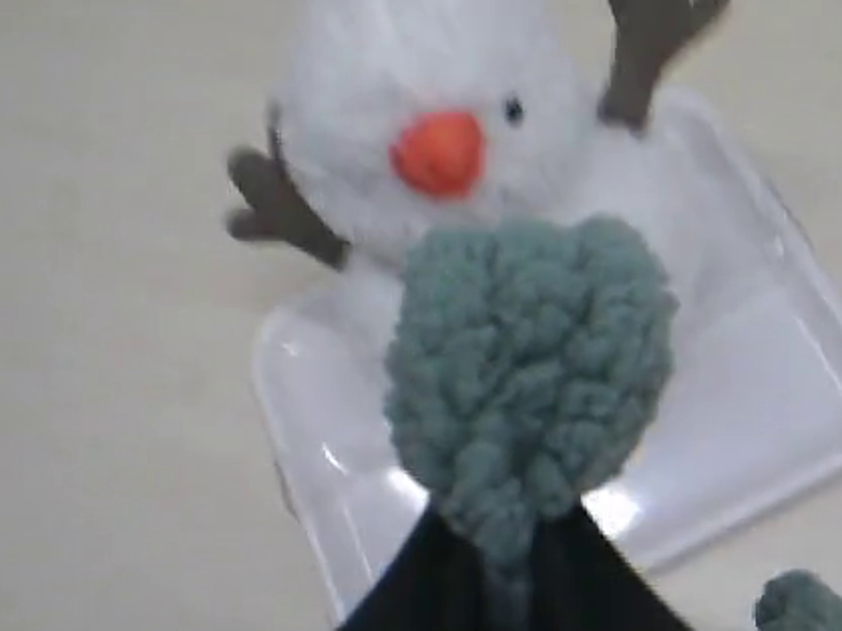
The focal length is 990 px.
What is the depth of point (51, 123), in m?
0.639
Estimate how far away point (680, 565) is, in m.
0.427
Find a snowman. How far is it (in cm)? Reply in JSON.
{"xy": [435, 107], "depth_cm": 32.7}
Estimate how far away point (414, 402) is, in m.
0.105
